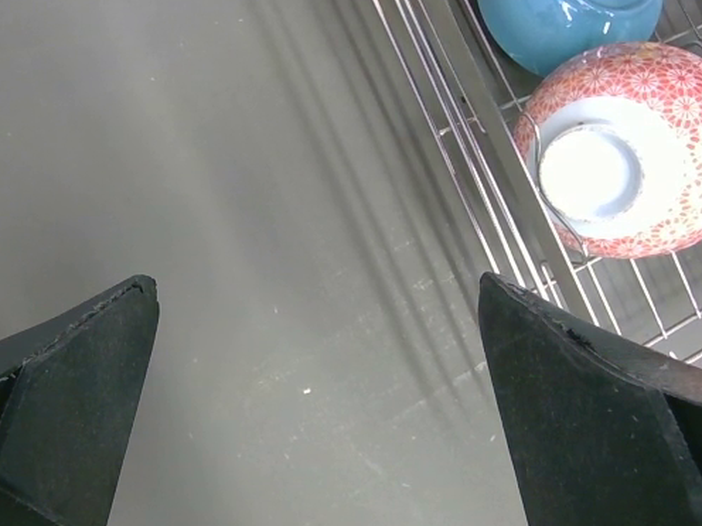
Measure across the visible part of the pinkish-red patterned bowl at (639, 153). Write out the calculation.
Actual span ≈ 10.5 cm
Edge pixels: (596, 48), (689, 245)
Apparent span = √((689 - 596)² + (245 - 48)²) = 218 px
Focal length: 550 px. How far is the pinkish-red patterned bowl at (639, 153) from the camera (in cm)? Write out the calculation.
Distance = focal length × actual span / apparent span = 550 × 10.5 / 218 = 26.5 cm
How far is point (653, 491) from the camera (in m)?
0.071
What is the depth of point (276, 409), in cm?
31.0
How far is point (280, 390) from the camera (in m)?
0.311
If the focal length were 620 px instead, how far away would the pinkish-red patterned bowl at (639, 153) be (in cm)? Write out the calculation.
Distance = focal length × actual span / apparent span = 620 × 10.5 / 218 = 29.9 cm
